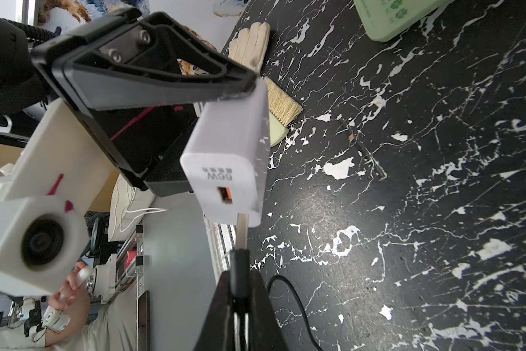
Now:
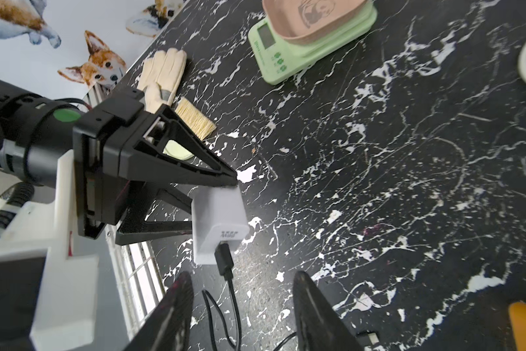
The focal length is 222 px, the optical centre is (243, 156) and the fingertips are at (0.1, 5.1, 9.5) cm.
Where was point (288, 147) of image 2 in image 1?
[405, 132]
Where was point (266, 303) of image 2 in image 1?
[364, 339]
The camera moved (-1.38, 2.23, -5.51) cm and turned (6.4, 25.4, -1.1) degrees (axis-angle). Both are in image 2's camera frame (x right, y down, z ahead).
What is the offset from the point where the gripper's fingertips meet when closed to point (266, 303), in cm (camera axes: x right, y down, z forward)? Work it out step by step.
Same point in image 1: (364, 339)
Lens distortion: small
Corrected for the turn = (364, 339) rotated by (-6.4, -25.4, 1.1) degrees = (258, 358)
Parallax in y = 358 - 303 = 55 px
Pixels from centre = 358 - 156 = 202 px
Depth = (focal length * move down - pixels from centre * move ahead) / parallax = (222 * 2.23 - 202 * (-5.51)) / 55 = (495.06 - (-1113.02)) / 55 = 1608.08 / 55 = 29.2 cm
Right of the camera ~ 3.0 cm
Down from the camera ~ 18.1 cm
Offset = (right, down, depth) - fingertips = (3.0, 18.1, 29.2) - (0.1, 5.1, 9.5) = (2.9, 13.0, 19.7) cm
Would the fingertips close on that exact spot? no
